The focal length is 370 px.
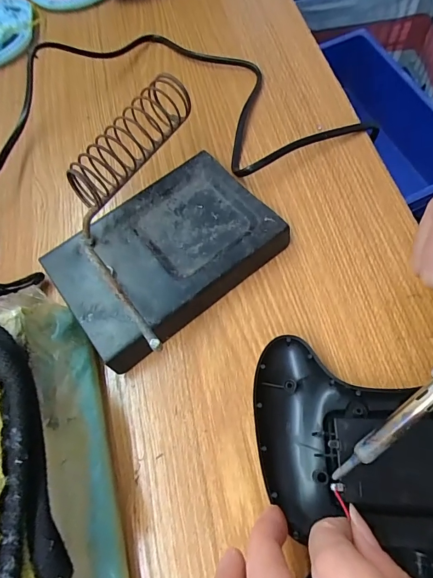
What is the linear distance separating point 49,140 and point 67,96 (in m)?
0.052

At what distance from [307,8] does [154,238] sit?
102.7cm

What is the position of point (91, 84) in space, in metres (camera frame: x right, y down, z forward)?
(-0.109, -0.178, 0.320)

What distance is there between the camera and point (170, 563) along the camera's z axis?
169 mm

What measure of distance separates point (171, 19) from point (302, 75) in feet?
0.494

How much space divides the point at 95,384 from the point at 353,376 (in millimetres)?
137

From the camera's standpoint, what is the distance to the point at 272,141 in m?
0.270

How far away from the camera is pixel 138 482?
0.603 feet

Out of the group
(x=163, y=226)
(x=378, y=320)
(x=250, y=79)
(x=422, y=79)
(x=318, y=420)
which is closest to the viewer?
(x=318, y=420)

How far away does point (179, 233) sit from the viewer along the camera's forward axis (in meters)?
0.225

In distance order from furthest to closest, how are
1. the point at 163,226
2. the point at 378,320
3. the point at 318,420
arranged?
the point at 163,226, the point at 378,320, the point at 318,420

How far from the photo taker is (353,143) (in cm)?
25.8

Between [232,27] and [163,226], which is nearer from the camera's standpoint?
[163,226]

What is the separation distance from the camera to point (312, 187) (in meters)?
0.247

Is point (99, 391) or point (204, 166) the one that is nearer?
point (99, 391)

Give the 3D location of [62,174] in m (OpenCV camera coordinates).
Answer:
(-0.116, -0.087, 0.278)

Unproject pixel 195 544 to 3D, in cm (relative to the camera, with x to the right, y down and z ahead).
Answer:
(-1.0, 11.8, 17.1)

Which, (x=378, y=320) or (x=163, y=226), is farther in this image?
(x=163, y=226)

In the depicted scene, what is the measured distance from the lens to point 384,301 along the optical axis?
0.683 feet

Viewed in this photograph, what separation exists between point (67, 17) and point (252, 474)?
1.441ft

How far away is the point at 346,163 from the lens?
252 millimetres

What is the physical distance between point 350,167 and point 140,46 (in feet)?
0.723

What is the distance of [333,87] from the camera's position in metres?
0.284
